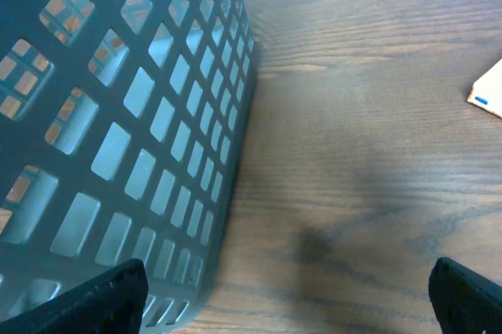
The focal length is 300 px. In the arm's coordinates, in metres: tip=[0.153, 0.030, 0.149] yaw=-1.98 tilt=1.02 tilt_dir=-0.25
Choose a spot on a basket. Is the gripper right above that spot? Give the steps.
Basket: pixel (121, 79)
Where the gripper would land: (336, 317)
Error right in the picture ≈ -0.072 m
Error up in the picture ≈ 0.084 m
Picture right, in the arm's axes = (cos(yaw), sin(yaw)) = (cos(-1.98), sin(-1.98)) = (-0.398, -0.917)
Picture up, in the arm's axes = (-sin(yaw), cos(yaw)) = (0.917, -0.398)
Move = error right × picture right + error up × picture up = -0.072 × (-0.398, -0.917) + 0.084 × (0.917, -0.398) = (0.106, 0.033) m
New position = tip + move = (0.153, 0.030) + (0.106, 0.033) = (0.259, 0.063) m
Distance to move = √(0.106² + 0.033²) = 0.111 m
Lined up (within 0.02 m)? 0.111 ≥ 0.02, so no
